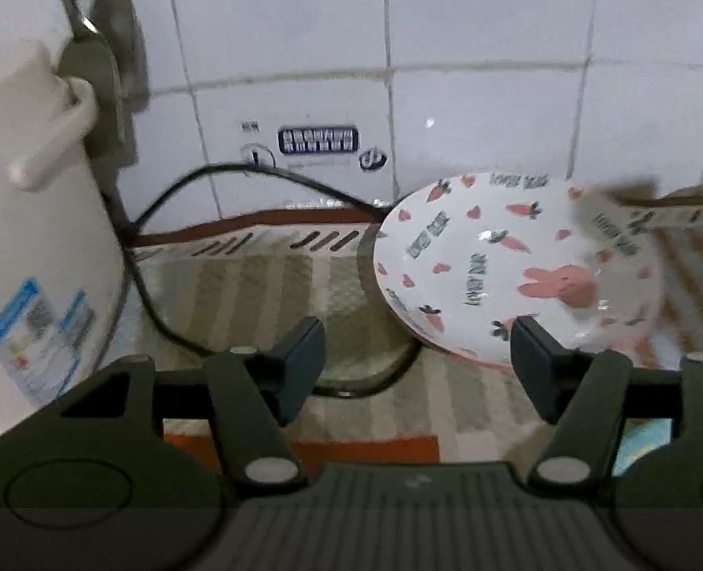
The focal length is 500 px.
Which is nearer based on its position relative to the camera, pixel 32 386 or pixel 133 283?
pixel 32 386

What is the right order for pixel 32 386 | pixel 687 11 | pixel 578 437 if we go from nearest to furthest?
pixel 578 437 → pixel 32 386 → pixel 687 11

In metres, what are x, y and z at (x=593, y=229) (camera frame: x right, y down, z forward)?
(0.187, -0.040, 0.351)

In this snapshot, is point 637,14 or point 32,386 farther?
point 637,14

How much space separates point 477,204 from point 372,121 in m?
0.107

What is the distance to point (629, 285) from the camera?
30.7 centimetres

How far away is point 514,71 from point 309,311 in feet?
0.753

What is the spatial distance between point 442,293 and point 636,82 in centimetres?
23.4

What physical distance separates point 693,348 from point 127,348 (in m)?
0.390

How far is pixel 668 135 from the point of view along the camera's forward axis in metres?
0.359

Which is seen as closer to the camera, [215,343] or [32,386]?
[32,386]

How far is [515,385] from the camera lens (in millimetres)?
284

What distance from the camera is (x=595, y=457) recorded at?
0.063m

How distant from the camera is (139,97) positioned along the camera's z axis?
35.0 centimetres

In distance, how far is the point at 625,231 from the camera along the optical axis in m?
0.330

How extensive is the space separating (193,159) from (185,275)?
9.6 centimetres

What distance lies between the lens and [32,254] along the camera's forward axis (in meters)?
0.232

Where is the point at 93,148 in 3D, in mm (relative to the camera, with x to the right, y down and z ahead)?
(-198, -95, 330)

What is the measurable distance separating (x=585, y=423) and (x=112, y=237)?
1.164ft

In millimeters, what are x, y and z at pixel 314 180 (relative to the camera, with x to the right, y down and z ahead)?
(-31, -85, 400)

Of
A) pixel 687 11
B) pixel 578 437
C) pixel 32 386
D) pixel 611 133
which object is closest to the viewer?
pixel 578 437

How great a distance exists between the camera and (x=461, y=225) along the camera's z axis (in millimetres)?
381

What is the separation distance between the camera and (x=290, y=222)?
40.4cm
